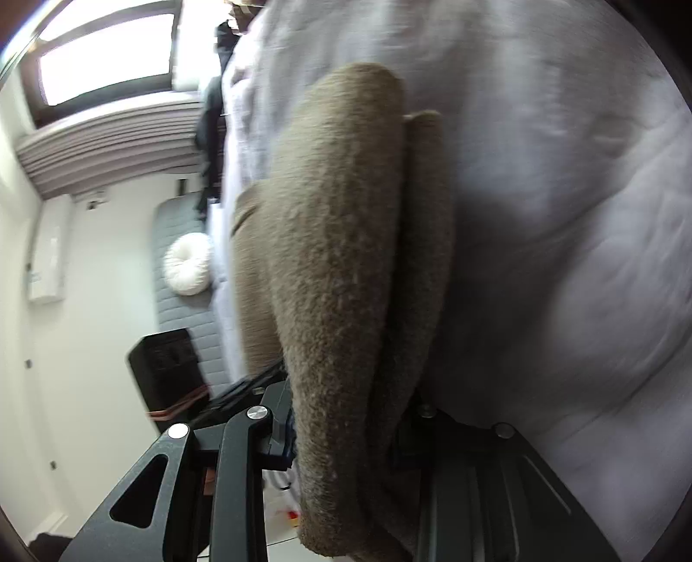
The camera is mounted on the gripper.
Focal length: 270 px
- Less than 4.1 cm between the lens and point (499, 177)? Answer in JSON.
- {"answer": false}
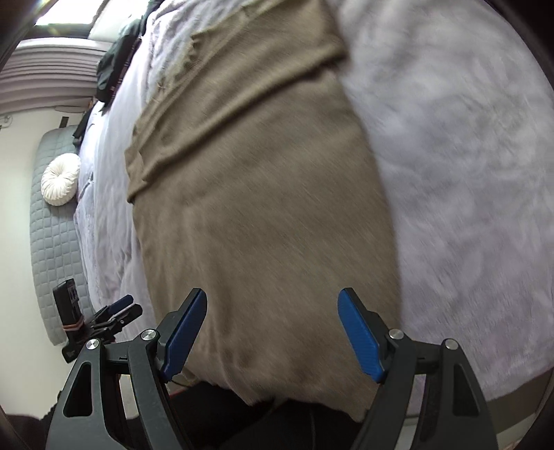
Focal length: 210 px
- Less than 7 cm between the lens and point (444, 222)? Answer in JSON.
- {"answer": false}
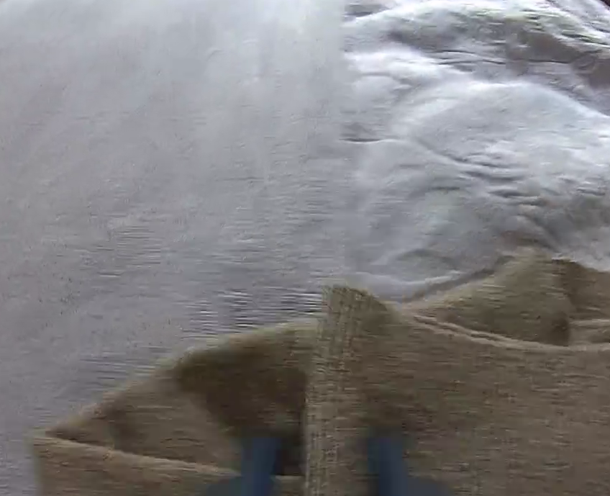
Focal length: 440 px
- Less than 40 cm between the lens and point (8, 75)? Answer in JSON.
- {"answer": true}
